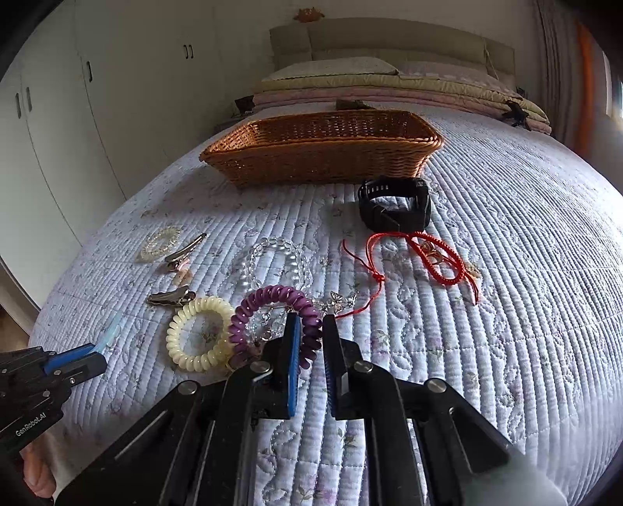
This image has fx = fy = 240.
Input: I need the actual distance from the spot at <354, 64> to the spot at <112, 313>, not the on-screen one.
Output: 1.366 m.
Input: How far would I have to move to get from the spot at <143, 149> to the spot at <338, 373> in a straight line?
Output: 1.443 m.
Input: Along the optical axis, what's the offset from the spot at <338, 373> to the spot at <321, 310>?
Output: 0.076 m.
Input: In this image, which is closer: the spot at <353, 420> or the spot at <143, 149>?
Output: The spot at <353, 420>.
Input: am i right that the spot at <354, 64> is further from camera than the spot at <112, 313>
Write 1 for yes and 0 for no.
Output: 1
Input: Need depth of the spot at <135, 255> from the camera.
Output: 0.229 m.
